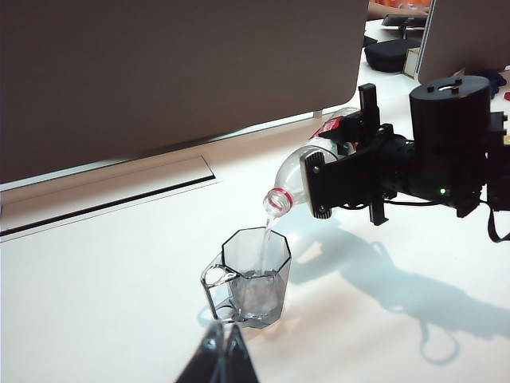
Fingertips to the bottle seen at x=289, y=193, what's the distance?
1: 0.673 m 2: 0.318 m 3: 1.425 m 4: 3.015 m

2

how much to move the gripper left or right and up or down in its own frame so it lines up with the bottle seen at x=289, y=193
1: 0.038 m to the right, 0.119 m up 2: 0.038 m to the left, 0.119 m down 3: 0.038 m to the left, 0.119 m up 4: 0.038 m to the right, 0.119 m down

4

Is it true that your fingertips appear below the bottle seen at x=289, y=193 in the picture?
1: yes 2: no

1

